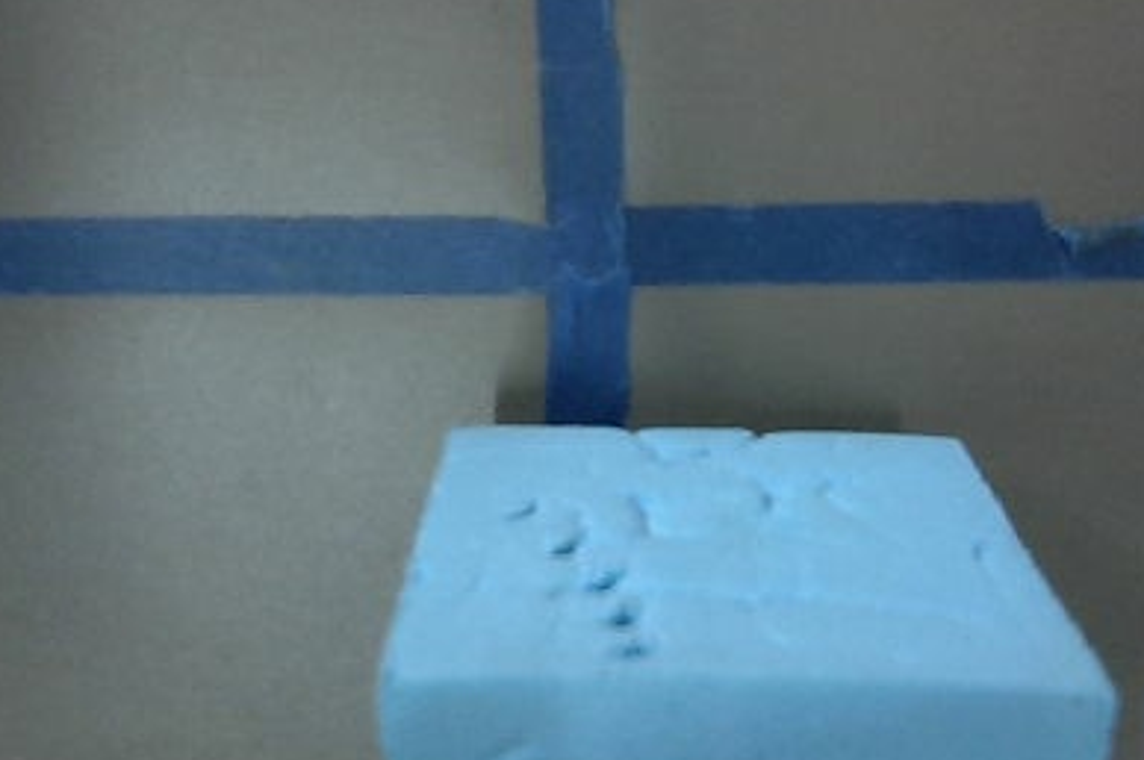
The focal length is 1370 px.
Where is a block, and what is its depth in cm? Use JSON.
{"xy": [753, 714], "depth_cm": 10.9}
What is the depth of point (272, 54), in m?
0.166
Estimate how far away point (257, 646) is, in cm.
18.5
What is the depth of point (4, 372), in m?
0.179
